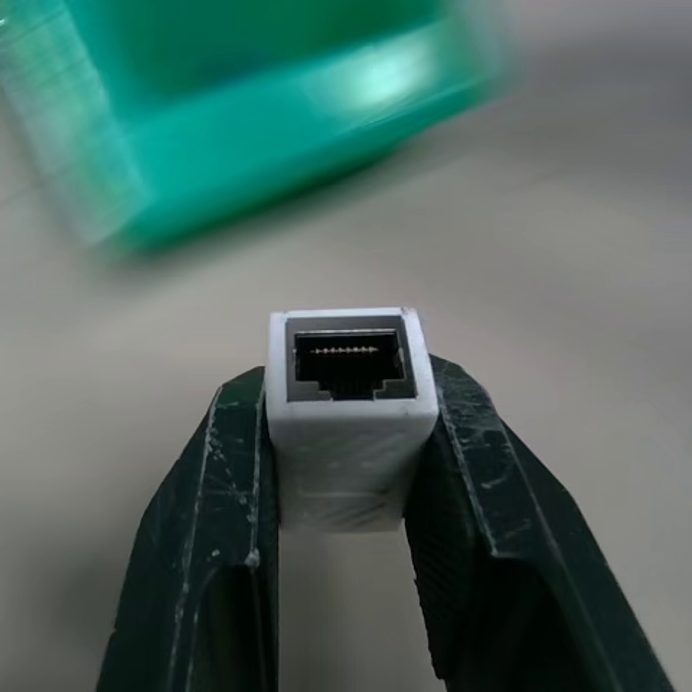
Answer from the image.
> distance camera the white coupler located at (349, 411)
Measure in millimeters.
70 millimeters.
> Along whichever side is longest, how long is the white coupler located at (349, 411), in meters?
I'd guess 0.033 meters.
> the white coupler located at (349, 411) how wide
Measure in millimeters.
21 millimeters wide.
